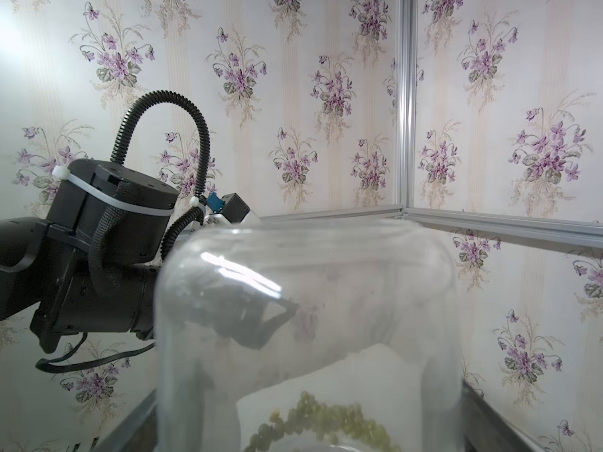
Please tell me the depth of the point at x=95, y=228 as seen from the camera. Estimated at 8.1 in.
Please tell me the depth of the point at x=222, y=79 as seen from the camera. Estimated at 22.6 in.
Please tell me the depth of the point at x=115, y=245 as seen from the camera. Estimated at 8.3 in.
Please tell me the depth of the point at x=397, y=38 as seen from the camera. Estimated at 27.2 in.
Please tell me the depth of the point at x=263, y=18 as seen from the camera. Estimated at 23.1 in.
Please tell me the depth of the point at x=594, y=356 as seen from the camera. Estimated at 16.4 in.
